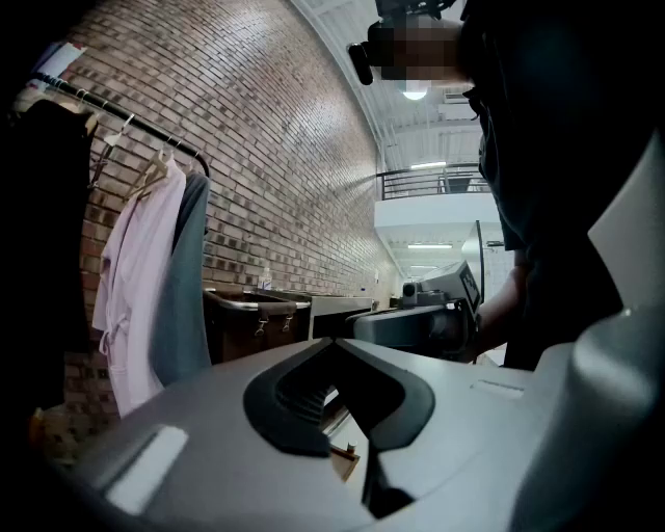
Operator: need distance the grey-blue coat at (187, 291) to the red-brown brick wall at (282, 156)
Measure in cm.
Robot: 114.7 cm
Operator: Please tell me the depth of the grey-blue coat at (187, 291) as seen from the camera. Measure in cm.
Robot: 25.0 cm
Operator: For this image, determine the depth of the surface at (288, 265). Measure in cm.
Robot: 112.2 cm
Operator: How far away from the viewer does the red-brown brick wall at (282, 156) sit? Measure in cm.
Robot: 100.4 cm
Operator: Find the distance between the surface at (350, 261) and the camera. Measure in cm.
Robot: 212.9 cm
Operator: Which one's nearer, the surface at (357, 165) or the surface at (228, 291)?
Robot: the surface at (228, 291)
